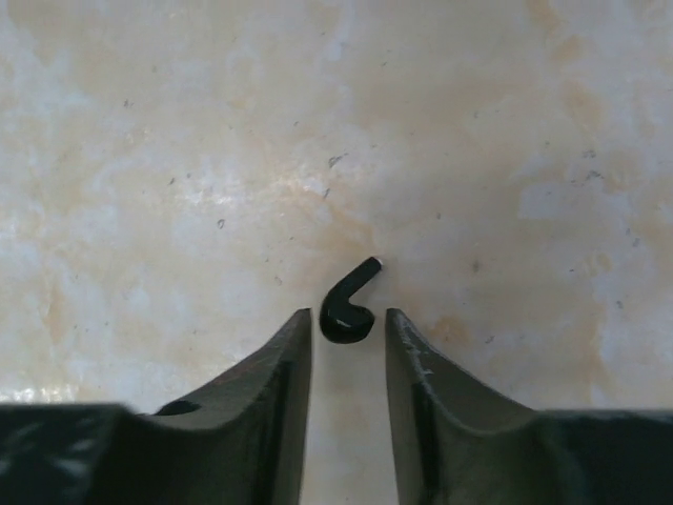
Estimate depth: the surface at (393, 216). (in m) About 0.158 metres
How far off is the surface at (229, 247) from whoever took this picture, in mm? About 165 millimetres
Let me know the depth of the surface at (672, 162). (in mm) About 147 millimetres
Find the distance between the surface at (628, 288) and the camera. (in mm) About 153 millimetres
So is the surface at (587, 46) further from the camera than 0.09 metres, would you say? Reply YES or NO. YES
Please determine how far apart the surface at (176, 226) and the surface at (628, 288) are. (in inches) About 6.4 inches
